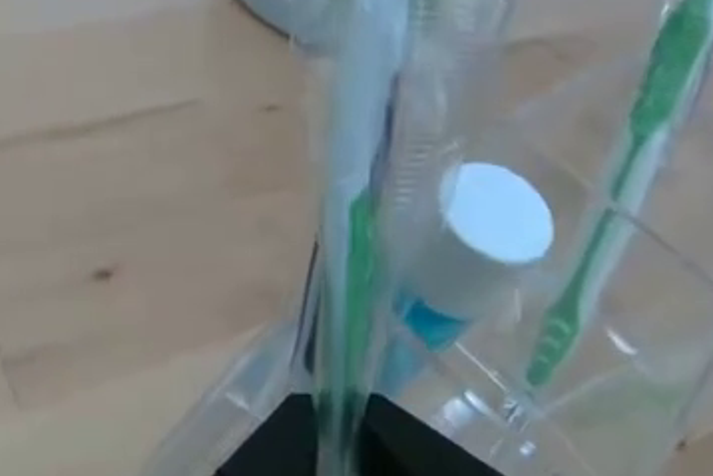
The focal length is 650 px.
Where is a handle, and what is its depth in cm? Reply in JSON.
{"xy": [339, 407], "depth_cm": 10.0}
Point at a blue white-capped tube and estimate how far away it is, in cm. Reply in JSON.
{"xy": [484, 238], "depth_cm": 11.1}
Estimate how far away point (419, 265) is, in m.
0.115
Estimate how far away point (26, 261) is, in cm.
19.6
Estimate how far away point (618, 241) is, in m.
0.256
